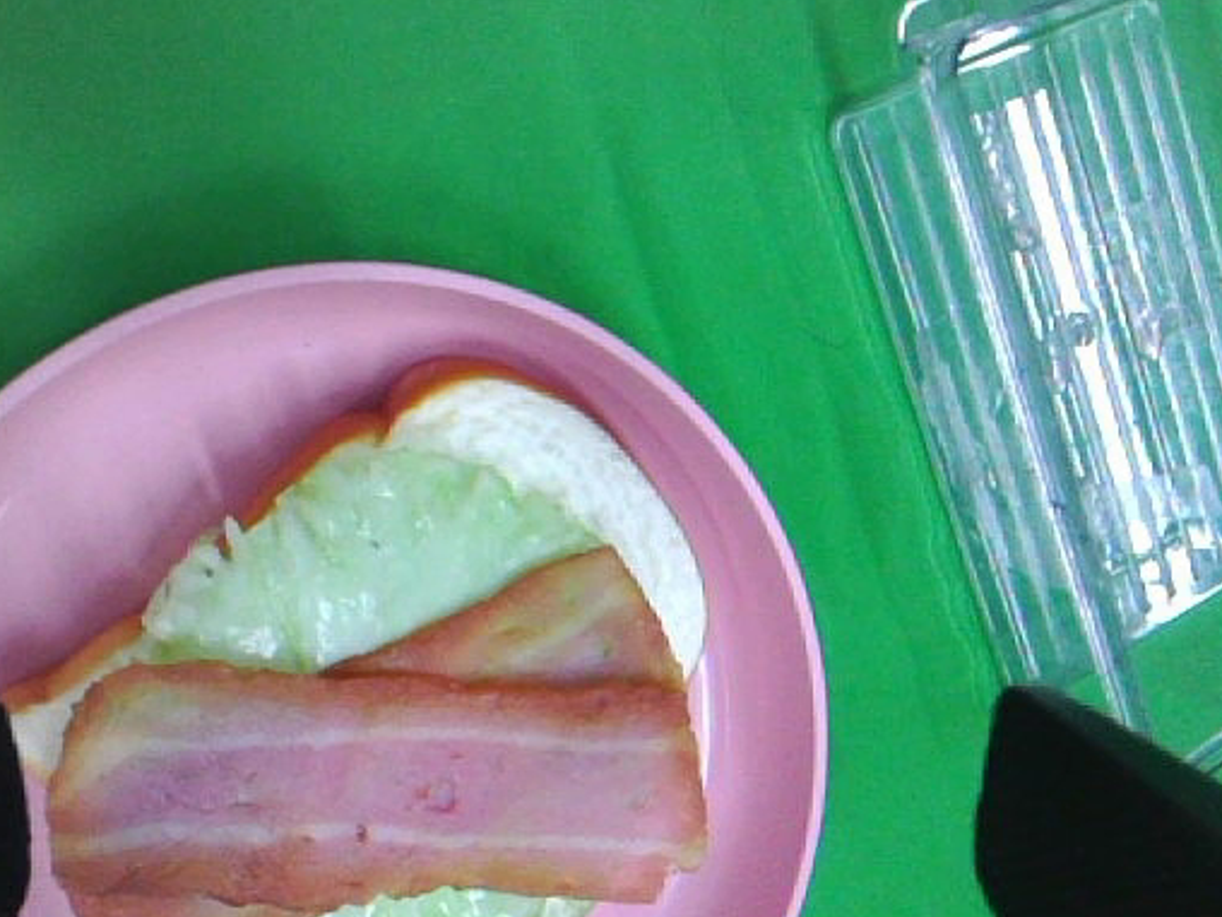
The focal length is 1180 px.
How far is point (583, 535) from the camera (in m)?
0.253
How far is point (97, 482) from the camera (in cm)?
23.6
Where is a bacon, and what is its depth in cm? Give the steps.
Pixel: (236, 785)
Opposite edges: (57, 776), (703, 807)
Span in the image = √((703 − 57)² + (807 − 776)²) = 647 px
Real span ≈ 13.3 cm
Distance = focal length × real span ÷ span in the image = 1180 × 13.3 ÷ 647 = 24.3 cm
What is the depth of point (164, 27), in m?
0.241
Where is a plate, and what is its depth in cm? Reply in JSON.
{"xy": [51, 513], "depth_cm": 23.3}
